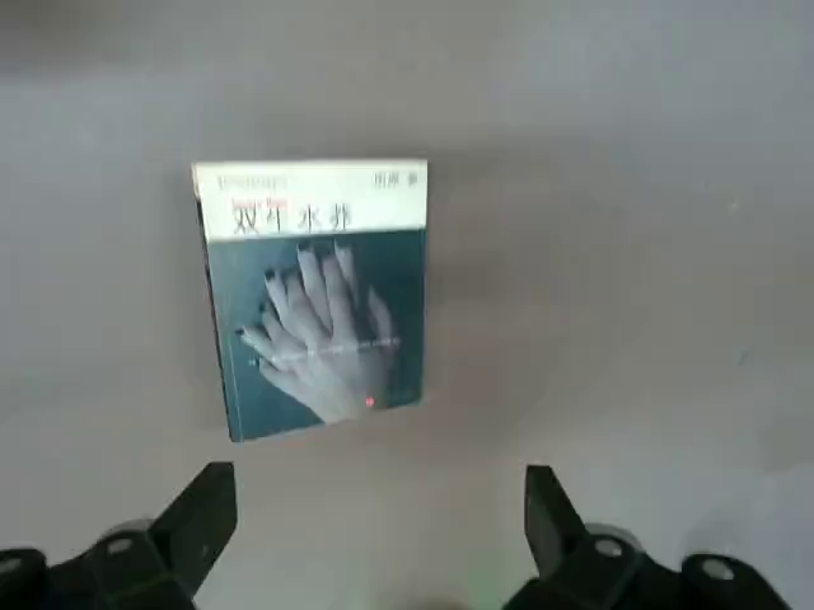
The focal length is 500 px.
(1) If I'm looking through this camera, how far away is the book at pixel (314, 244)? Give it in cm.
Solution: The camera is 36.6 cm from the book at pixel (314, 244).
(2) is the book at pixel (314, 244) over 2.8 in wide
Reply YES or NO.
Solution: YES
